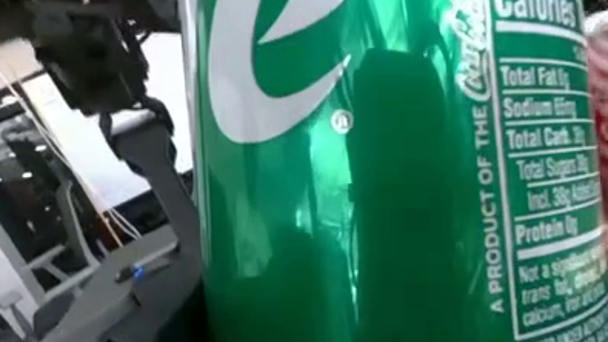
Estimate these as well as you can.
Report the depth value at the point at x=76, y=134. Its depth is about 307.9 centimeters.
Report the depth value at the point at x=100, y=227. Its depth is about 300.3 centimeters.
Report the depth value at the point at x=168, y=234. Its depth is about 141.3 centimeters.
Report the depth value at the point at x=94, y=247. Its depth is about 292.6 centimeters.
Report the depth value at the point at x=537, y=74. Its depth is about 6.5 centimeters.
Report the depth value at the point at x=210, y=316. Its depth is about 7.6 centimeters.
